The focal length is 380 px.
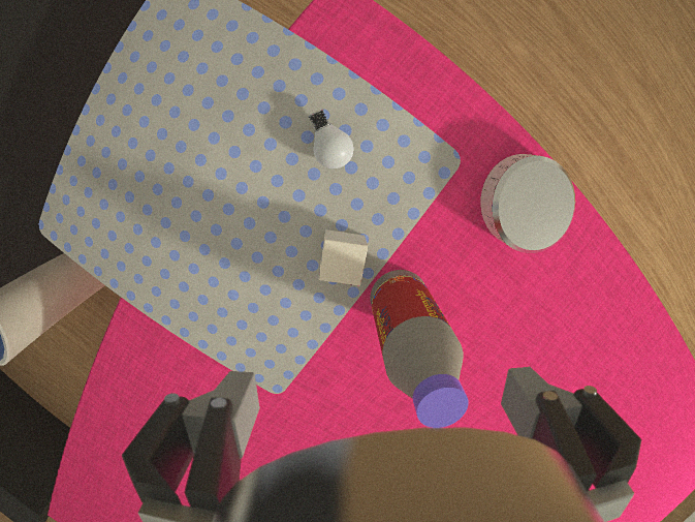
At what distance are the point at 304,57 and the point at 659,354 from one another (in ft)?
1.858

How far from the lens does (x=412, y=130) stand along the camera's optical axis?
0.988 feet

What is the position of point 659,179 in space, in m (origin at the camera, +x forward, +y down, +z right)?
(1.051, -0.299, 1.147)

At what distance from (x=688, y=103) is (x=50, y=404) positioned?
2.946 metres

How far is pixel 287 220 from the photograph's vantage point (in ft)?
1.054

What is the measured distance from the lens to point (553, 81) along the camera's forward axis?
3.123 ft

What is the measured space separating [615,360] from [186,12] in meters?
0.603

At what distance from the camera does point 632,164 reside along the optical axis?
40.72 inches

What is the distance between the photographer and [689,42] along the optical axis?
2.886ft

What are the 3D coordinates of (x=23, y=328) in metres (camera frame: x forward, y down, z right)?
(0.365, 0.088, -0.422)

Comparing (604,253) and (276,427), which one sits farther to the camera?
(276,427)

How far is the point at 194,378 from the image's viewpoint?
0.371 m

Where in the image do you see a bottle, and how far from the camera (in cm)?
(418, 347), 22.5 cm

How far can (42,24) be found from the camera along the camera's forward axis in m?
0.333

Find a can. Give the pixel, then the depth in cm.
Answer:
(528, 203), 29.0 cm

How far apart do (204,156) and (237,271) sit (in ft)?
0.346

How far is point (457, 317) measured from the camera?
1.176ft

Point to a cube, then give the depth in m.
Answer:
(343, 257), 0.298 m

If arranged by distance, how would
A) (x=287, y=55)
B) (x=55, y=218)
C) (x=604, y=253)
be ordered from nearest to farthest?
(x=287, y=55) → (x=55, y=218) → (x=604, y=253)

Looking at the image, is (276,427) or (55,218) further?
(276,427)

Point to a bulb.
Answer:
(330, 143)
